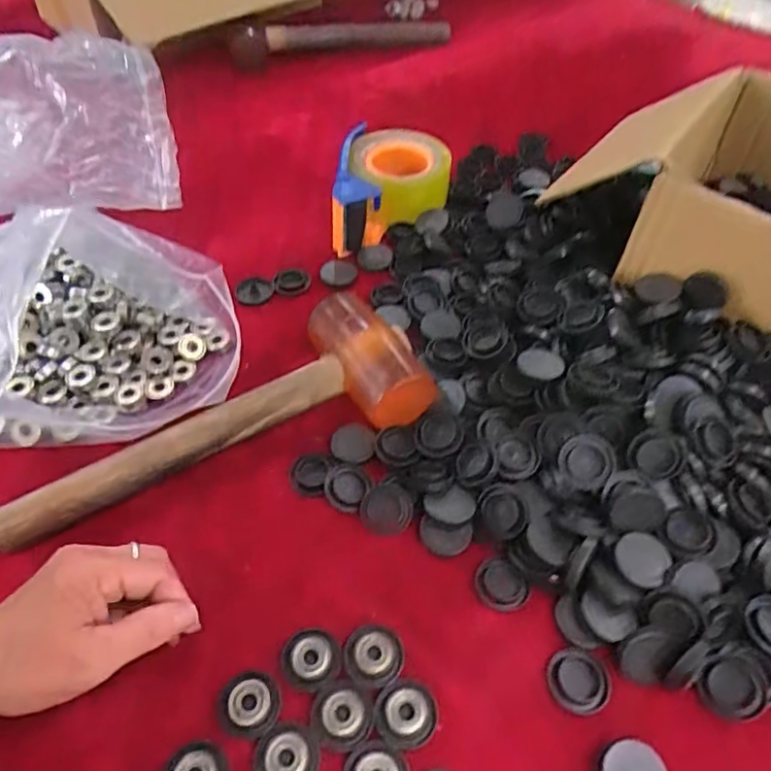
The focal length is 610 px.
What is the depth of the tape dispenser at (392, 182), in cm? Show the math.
Endpoints: (358, 124), (358, 252)
True span ≈ 12.5 cm
Span in the image = 252 − 124 = 128 px
Distance from the camera = focal length × true span ÷ span in the image = 610 × 12.5 ÷ 128 = 59.6 cm
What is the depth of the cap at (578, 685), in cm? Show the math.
Endpoints: (578, 648), (578, 716)
True span ≈ 3.7 cm
Span in the image = 716 − 648 = 68 px
Distance from the camera = focal length × true span ÷ span in the image = 610 × 3.7 ÷ 68 = 33.2 cm
